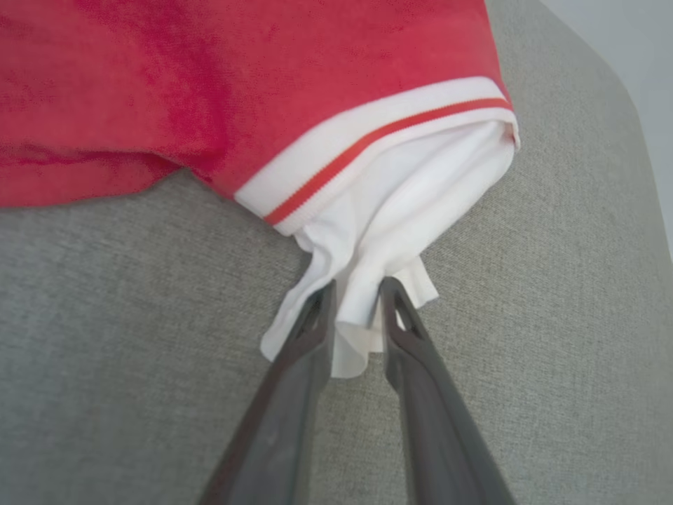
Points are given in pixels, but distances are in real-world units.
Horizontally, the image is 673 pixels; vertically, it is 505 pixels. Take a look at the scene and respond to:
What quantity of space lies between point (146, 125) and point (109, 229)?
0.03m

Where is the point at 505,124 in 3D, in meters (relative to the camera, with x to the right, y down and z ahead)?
(0.073, -0.055, 0.145)

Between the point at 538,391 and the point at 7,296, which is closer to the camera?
the point at 7,296

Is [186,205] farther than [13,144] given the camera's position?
Yes

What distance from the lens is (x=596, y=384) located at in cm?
16.3

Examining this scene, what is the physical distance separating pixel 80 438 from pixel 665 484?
291mm

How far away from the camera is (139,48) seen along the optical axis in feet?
0.33

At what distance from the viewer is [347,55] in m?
0.12

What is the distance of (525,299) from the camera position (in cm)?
15.8

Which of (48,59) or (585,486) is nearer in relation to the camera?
(48,59)

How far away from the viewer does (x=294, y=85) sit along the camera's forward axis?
0.354ft

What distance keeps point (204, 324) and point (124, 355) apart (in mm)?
22

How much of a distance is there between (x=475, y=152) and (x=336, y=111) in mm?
65

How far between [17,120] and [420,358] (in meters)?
0.11

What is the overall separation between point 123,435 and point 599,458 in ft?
0.68

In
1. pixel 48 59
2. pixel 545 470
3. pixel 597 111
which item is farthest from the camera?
pixel 597 111

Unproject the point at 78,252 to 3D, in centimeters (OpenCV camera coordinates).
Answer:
(-7.1, 0.0, 10.0)

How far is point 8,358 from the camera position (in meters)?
0.09

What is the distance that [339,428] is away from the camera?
112mm

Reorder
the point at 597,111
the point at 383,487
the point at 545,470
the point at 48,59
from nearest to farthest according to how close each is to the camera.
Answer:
the point at 48,59, the point at 383,487, the point at 545,470, the point at 597,111

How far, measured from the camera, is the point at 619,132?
0.898 feet

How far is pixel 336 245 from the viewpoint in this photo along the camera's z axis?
0.11 metres

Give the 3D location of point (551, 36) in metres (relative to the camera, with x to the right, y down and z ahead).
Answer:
(0.174, -0.176, 0.269)
